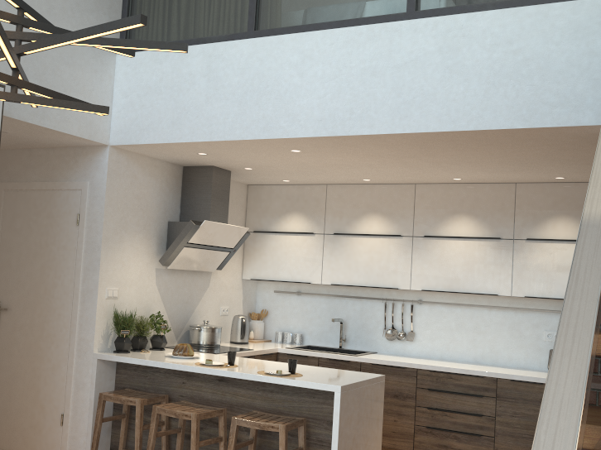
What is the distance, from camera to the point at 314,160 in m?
5.66

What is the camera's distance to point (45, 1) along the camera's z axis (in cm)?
487

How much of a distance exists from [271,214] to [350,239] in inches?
34.2

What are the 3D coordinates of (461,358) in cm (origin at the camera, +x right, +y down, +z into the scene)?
(143, 119, 657)

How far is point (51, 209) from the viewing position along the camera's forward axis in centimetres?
567

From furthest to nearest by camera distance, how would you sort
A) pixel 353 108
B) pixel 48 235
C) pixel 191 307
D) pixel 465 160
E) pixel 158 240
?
pixel 191 307 > pixel 158 240 > pixel 48 235 > pixel 465 160 > pixel 353 108

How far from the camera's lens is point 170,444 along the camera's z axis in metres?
5.25

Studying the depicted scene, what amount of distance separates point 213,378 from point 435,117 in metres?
2.35

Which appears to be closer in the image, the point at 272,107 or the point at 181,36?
the point at 272,107

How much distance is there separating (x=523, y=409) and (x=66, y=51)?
14.2ft

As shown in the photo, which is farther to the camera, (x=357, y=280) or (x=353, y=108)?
(x=357, y=280)

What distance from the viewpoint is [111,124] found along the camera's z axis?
5.48m

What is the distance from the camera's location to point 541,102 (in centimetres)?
412

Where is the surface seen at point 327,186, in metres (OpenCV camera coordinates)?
(0.25, -0.36, 6.95)

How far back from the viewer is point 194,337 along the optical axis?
6.27 m

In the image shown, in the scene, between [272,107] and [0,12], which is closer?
[0,12]

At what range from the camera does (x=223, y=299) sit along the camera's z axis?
22.9ft

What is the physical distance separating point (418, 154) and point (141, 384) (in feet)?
8.60

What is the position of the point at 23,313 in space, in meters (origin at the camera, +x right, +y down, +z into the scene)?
(-2.18, 0.70, 5.70)

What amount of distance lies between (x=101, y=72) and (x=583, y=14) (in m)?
3.28

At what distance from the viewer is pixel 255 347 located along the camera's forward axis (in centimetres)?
665

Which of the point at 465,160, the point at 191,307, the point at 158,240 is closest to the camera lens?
the point at 465,160

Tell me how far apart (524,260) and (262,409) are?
2578 mm
